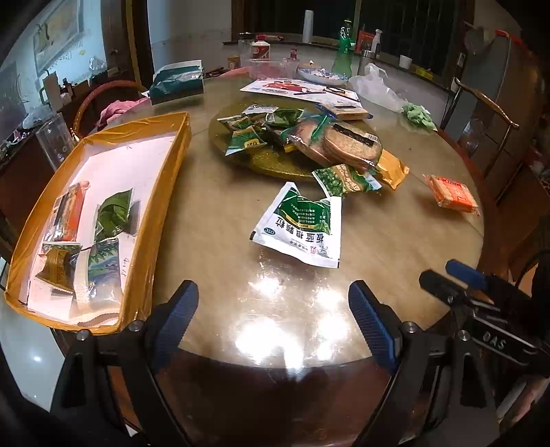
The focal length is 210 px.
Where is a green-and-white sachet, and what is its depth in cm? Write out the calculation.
Location: (302, 227)
Opposite edges: (269, 206), (340, 235)
Size in pixels = sqrt((340 - 269)**2 + (235 - 206)**2) = 77 px
True size ~ 6.8 cm
Distance = focal length * true size / size in pixels = 210 * 6.8 / 77 = 18.5 cm
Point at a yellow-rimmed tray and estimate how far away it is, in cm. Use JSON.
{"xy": [172, 164], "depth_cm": 20.7}
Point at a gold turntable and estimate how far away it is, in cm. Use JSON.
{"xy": [275, 168], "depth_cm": 26.8}
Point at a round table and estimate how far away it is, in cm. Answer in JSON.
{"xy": [220, 213], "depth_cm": 24.3}
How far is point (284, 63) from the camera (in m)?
0.495
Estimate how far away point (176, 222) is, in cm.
23.3
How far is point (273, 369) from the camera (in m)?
0.147
